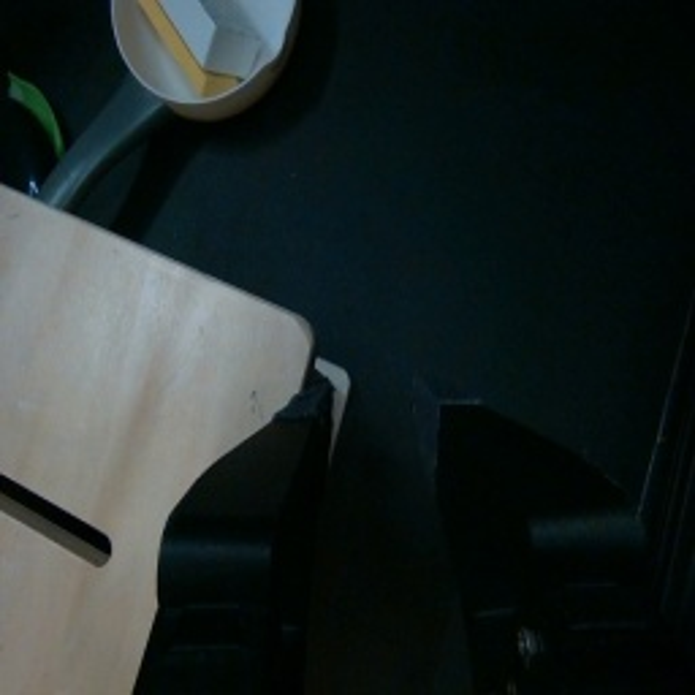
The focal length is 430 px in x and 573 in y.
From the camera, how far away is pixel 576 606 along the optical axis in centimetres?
6.9

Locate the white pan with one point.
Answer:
(137, 74)

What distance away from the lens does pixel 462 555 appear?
109 mm

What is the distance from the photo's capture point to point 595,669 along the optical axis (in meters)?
0.063

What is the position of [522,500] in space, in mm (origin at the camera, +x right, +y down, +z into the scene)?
(31, 20, 75)

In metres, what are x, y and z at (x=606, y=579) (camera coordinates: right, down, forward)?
(0.044, 0.029, 0.071)

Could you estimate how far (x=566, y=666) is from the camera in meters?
0.063

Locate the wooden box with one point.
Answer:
(109, 354)

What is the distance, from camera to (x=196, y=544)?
0.071 metres

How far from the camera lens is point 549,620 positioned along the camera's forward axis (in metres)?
0.068

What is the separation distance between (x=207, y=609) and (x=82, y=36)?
30.8 cm

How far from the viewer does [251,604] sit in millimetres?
70

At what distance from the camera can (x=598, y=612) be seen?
2.69 inches
